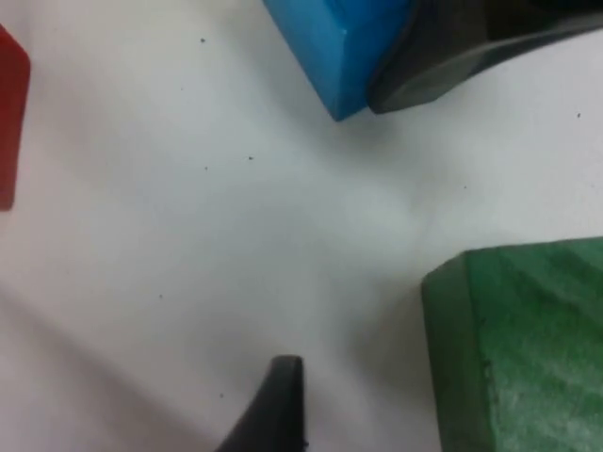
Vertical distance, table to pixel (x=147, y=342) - 0.000 m
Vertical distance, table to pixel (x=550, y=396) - 0.050 m
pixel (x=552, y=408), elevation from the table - 0.050 m
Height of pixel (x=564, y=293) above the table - 0.050 m
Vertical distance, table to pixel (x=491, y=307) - 0.049 m
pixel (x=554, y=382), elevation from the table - 0.050 m
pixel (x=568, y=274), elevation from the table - 0.050 m
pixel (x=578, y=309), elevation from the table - 0.050 m
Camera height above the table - 0.159 m
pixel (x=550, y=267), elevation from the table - 0.049 m
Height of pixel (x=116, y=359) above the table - 0.000 m
